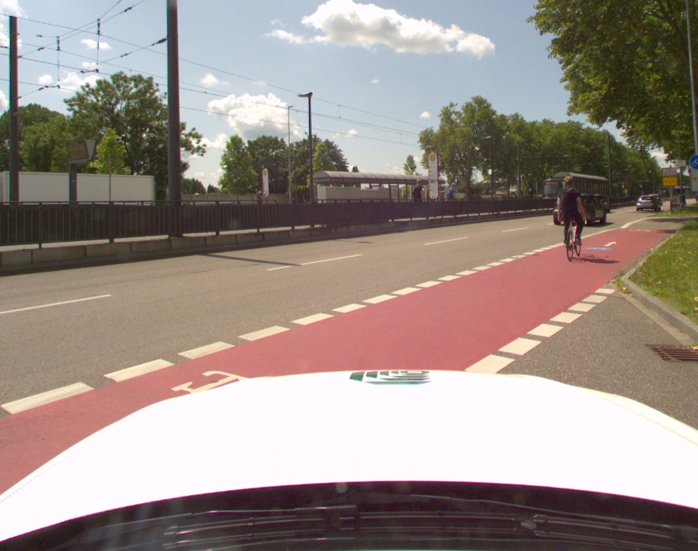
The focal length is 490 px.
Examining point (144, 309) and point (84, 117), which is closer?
point (144, 309)

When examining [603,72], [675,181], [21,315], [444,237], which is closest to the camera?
[21,315]

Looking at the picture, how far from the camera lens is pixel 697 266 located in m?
8.17

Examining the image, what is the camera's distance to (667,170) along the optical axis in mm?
32198

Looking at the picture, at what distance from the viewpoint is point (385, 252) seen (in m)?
12.4

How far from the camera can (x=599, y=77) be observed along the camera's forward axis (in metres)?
24.6

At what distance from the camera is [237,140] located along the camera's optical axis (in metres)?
50.1

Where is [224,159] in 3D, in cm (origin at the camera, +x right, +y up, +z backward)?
(-1276, 1191, -4988)

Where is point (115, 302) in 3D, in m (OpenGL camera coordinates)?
(-3.27, -0.32, -7.30)

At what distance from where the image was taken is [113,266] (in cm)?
1083

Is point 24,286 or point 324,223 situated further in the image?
point 324,223

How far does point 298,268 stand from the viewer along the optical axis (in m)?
10.1

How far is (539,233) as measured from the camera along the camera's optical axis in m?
17.7

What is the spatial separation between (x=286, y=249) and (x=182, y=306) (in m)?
6.58

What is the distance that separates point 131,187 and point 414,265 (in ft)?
101

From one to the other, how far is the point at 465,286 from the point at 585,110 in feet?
74.5

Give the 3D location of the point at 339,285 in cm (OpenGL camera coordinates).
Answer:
(-14, -13, -824)

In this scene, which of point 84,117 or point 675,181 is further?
point 84,117

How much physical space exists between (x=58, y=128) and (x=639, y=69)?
56825 millimetres

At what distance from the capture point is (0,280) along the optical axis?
9.26m

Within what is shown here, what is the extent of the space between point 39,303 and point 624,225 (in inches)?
897

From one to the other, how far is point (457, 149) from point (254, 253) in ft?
219

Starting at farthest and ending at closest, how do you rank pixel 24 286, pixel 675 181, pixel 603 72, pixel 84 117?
pixel 84 117, pixel 675 181, pixel 603 72, pixel 24 286
